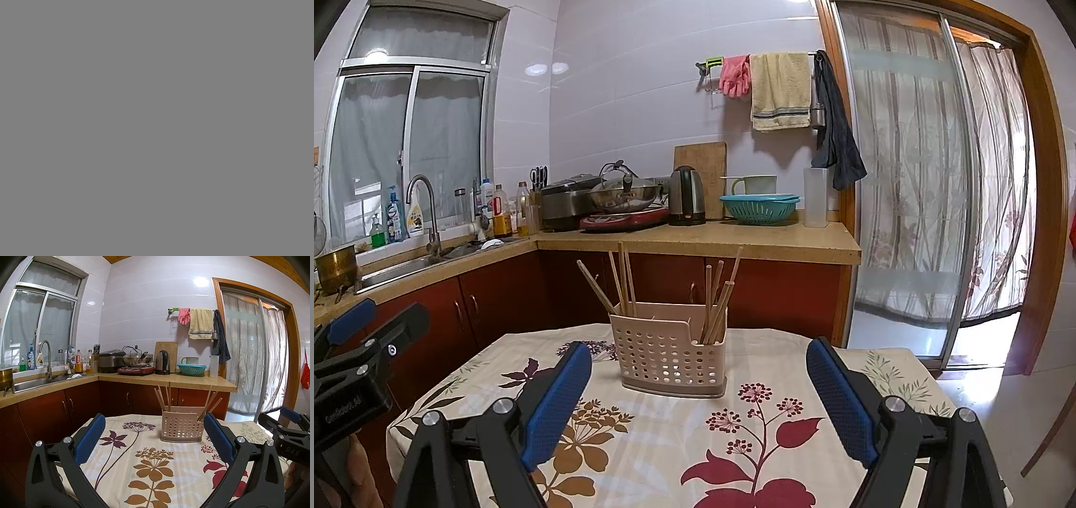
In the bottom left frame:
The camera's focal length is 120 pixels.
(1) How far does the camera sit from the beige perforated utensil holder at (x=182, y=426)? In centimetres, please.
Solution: 44.3 centimetres
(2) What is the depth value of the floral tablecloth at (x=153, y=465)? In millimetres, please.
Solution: 331 millimetres
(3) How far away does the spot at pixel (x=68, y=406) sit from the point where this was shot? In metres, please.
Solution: 0.703 metres
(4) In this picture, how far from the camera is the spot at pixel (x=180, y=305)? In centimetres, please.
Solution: 121.0 centimetres
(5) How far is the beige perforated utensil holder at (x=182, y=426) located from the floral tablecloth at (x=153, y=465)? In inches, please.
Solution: 7.5 inches
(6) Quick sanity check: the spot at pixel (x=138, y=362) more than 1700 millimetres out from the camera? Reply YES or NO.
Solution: NO
